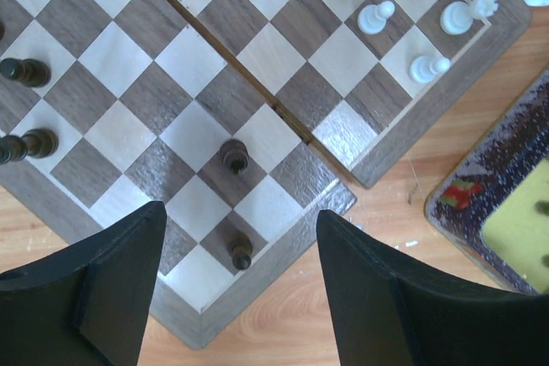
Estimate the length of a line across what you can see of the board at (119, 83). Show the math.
Physical size: about 14.2 cm
Endpoints: (19, 199), (179, 15)
Size in the image = sqrt((179 - 19)^2 + (199 - 15)^2) = 244 px
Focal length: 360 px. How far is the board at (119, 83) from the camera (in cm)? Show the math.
Distance = focal length * physical size / size in the image = 360 * 14.2 / 244 = 21.0 cm
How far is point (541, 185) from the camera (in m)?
0.25
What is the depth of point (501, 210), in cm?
25.2
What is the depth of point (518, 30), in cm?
21.2
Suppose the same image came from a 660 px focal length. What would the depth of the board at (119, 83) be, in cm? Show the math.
Distance = focal length * physical size / size in the image = 660 * 14.2 / 244 = 38.4 cm
